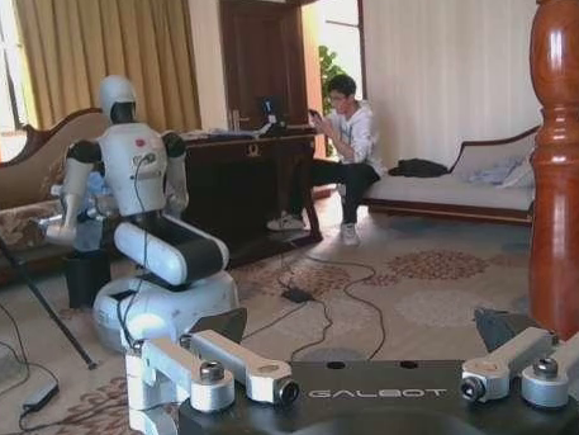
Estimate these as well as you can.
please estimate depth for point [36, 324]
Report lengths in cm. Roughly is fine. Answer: ~243 centimeters.
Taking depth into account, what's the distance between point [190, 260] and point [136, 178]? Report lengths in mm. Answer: ~456 millimeters.
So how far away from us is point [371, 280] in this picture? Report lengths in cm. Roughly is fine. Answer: ~270 centimeters.
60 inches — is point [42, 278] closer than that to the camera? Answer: Nope.
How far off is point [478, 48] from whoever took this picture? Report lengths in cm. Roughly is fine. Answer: ~365 centimeters.
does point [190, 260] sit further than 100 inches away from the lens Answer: Nope.
